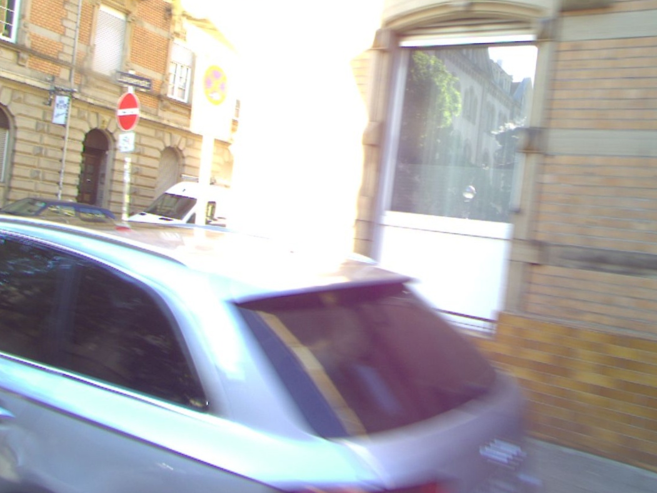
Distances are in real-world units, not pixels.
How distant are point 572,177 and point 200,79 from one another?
371 centimetres

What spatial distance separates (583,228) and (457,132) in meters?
1.75

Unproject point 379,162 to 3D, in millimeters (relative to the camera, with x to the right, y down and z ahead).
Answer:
(504, -775, 5924)

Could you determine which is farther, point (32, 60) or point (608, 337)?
point (32, 60)

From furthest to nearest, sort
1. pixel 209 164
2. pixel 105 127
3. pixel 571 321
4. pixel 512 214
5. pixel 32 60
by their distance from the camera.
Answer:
pixel 209 164
pixel 105 127
pixel 32 60
pixel 512 214
pixel 571 321

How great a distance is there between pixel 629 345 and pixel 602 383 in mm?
349

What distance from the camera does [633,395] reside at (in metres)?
4.36

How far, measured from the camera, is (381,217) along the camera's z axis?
6.06 m

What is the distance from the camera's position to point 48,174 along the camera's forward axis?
19265mm

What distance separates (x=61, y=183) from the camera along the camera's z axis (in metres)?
19.6

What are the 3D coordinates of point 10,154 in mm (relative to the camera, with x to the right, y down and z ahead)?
(-9164, -2544, 18468)

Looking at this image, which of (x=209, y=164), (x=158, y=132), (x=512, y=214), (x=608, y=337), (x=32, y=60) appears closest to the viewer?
(x=608, y=337)

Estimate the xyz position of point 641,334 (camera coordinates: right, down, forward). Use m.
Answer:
(2.34, 0.63, 4.45)

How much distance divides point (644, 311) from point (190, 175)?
69.5 feet

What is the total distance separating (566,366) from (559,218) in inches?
44.5

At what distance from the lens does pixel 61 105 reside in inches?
727

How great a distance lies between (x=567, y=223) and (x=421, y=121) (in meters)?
2.02

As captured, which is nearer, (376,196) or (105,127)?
(376,196)

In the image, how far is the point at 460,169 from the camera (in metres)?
6.02

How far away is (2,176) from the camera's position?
60.8ft

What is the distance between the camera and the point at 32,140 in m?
18.8

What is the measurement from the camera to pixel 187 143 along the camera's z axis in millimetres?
23701

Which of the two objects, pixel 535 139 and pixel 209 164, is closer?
pixel 535 139
